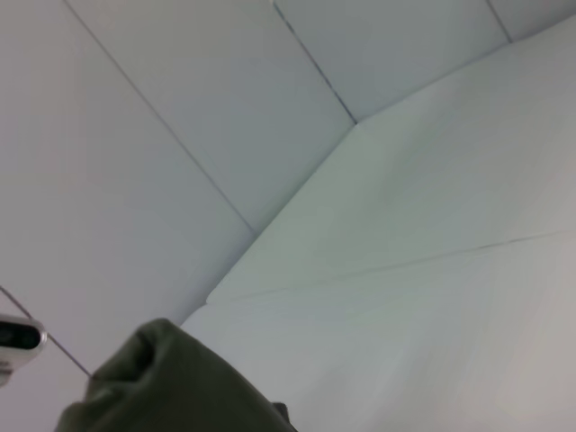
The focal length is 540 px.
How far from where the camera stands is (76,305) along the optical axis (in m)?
0.850

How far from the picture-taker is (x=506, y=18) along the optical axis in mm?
960

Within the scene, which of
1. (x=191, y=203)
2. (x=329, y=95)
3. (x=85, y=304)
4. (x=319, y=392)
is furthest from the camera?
(x=329, y=95)

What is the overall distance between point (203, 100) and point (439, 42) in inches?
18.17

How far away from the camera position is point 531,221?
1.629 ft

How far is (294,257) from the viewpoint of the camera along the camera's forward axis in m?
0.821

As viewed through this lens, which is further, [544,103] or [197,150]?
[197,150]

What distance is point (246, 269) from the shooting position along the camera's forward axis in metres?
0.932

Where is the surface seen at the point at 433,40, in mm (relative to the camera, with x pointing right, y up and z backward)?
(267, 342, -1048)

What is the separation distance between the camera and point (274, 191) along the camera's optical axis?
3.623ft

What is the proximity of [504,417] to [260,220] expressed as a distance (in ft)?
2.521

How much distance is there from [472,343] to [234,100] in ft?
2.559

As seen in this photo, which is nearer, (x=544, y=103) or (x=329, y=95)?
(x=544, y=103)

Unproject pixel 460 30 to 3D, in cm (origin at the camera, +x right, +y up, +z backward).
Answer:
(30.7, 34.8, -101.2)

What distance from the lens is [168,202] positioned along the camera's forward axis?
966 millimetres

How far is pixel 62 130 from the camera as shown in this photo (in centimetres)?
87.7

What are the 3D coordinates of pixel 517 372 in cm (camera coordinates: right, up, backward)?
(14.9, -10.1, -36.5)

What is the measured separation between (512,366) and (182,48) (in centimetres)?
85.1

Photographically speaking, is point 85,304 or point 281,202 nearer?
point 85,304

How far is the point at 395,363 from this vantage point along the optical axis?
1.494 ft

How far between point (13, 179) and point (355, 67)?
2.290ft

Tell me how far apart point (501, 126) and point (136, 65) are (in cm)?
62.2

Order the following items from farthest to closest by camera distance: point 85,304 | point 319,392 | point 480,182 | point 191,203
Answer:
1. point 191,203
2. point 85,304
3. point 480,182
4. point 319,392
